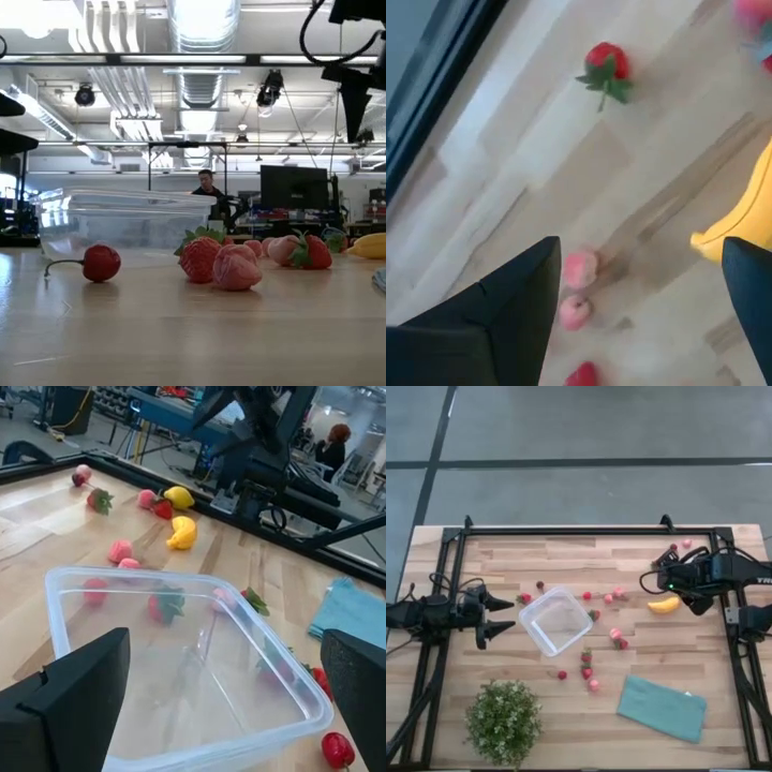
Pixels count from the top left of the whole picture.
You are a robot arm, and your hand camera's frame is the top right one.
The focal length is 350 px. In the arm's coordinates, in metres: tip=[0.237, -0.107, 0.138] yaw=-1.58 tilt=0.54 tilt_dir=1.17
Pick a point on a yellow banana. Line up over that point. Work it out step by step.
Yellow banana: at (764, 209)
Spot straight below the gripper: (739, 189)
Error right in the image ≈ 0.019 m
Error up in the image ≈ -0.006 m
Image right, in the arm's axes = (cos(yaw), sin(yaw)) = (cos(-1.58), sin(-1.58)) = (-0.009, -1.000)
Image up, in the arm's axes = (-sin(yaw), cos(yaw)) = (1.000, -0.009)
Move = error right * image right + error up * image up = 0.019 * (-0.009, -1.000) + (-0.006) * (1.000, -0.009) = (-0.006, -0.019) m
Target = tip + move = (0.237, -0.107) + (-0.006, -0.019) = (0.231, -0.126) m
Length of the move = sqrt((-0.006)^2 + (-0.019)^2) = 0.01992 m
Already lined up (within 0.02 m)? 0.01992 < 0.02, so yes
